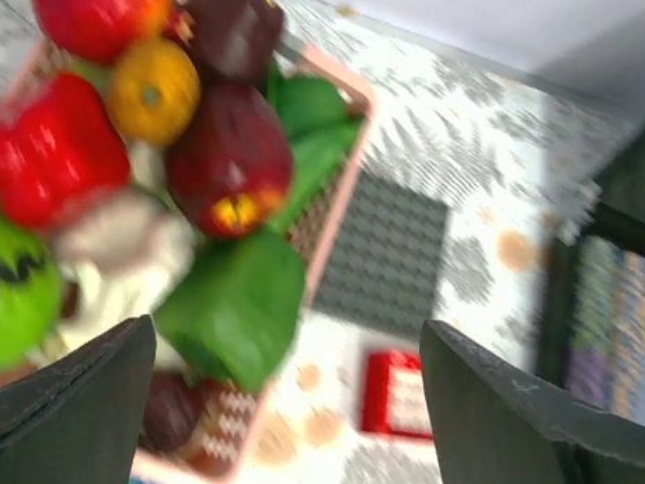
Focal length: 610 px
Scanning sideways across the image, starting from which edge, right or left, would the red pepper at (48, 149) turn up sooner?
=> Left
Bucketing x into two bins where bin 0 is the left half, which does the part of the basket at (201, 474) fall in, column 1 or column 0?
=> Column 0
